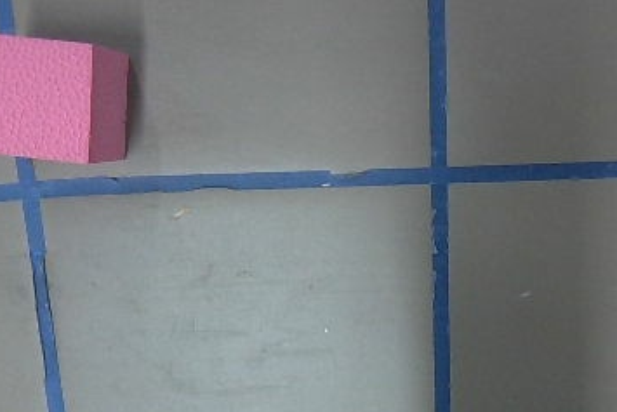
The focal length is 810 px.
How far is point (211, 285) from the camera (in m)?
0.495
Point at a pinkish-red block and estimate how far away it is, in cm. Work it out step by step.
Location: (49, 99)
Edges: (41, 159), (54, 41)
Size in the image = √((54 - 41)² + (159 - 41)²) = 119 px
True size ≈ 5.9 cm
Depth = focal length × true size / size in the image = 810 × 5.9 / 119 = 40.2 cm
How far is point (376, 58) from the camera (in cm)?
46.5
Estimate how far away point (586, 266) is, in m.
0.496
